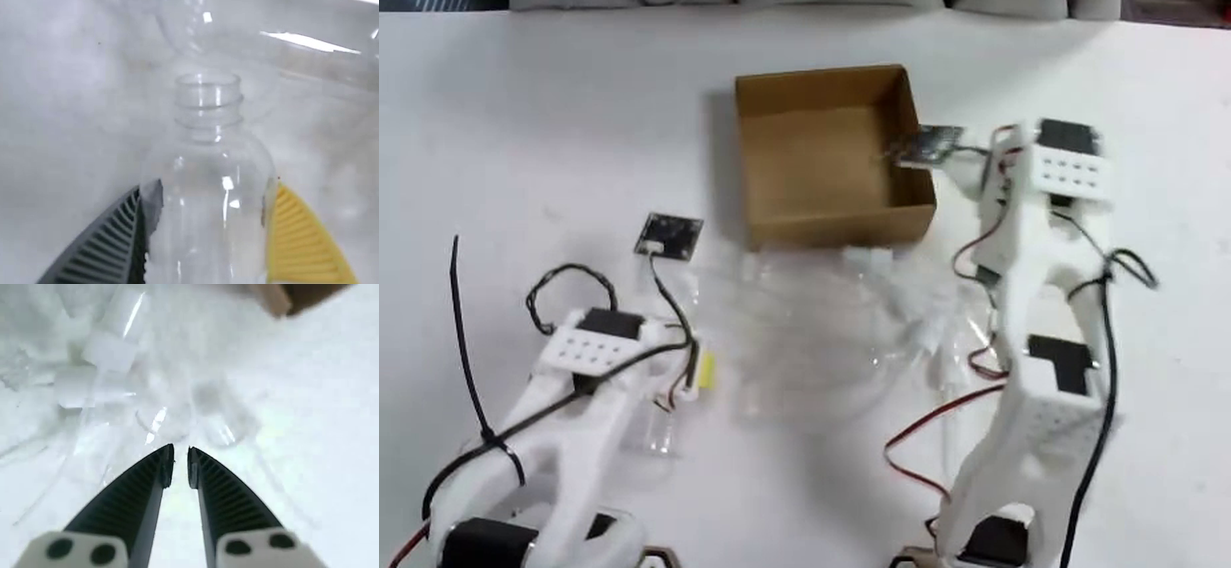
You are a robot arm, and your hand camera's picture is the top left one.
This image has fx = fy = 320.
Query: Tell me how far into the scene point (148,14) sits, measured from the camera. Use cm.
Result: 11.8
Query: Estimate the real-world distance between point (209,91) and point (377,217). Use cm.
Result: 9.0
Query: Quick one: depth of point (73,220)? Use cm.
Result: 13.9
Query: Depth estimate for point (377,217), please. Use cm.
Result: 13.7
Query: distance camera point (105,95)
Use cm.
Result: 12.6
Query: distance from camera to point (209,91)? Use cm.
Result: 12.6
